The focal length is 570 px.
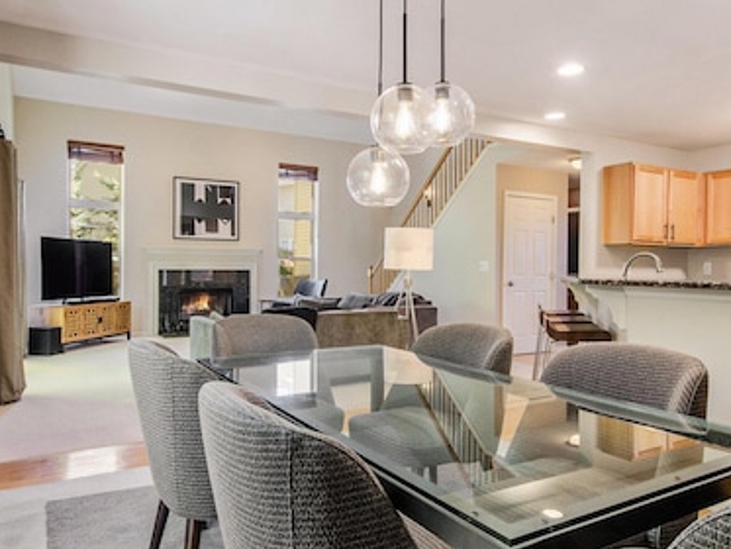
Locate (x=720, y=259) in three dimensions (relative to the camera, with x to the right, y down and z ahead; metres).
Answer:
(3.75, -0.16, 5.97)

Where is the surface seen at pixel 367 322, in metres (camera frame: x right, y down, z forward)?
(0.02, 0.46, 5.46)

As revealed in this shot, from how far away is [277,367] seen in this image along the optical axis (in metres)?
2.57

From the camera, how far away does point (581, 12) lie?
9.31 feet

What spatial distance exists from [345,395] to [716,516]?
1536 mm

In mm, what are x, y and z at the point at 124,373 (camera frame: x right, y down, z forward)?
(-2377, 974, 5679)

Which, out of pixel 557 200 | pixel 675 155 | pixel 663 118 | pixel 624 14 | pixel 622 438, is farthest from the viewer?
pixel 557 200

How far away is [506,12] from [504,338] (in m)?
1.64

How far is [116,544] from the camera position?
2334mm

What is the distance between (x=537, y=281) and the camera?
24.5 feet

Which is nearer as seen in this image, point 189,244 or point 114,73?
point 114,73

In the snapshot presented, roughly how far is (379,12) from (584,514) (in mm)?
2556

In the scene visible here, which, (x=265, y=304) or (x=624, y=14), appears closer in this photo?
(x=624, y=14)

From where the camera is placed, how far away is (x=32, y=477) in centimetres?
306

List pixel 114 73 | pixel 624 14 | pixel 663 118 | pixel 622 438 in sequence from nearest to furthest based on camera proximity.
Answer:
pixel 622 438 → pixel 624 14 → pixel 114 73 → pixel 663 118

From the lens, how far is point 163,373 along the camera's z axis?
1.73 meters

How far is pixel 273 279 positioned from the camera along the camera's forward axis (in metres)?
9.10

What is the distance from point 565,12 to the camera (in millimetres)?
2840

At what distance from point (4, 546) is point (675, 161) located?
21.1ft

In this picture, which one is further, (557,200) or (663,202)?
(557,200)

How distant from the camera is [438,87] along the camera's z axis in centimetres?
206

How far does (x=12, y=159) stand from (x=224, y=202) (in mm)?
3949

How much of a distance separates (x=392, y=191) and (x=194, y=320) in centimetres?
266
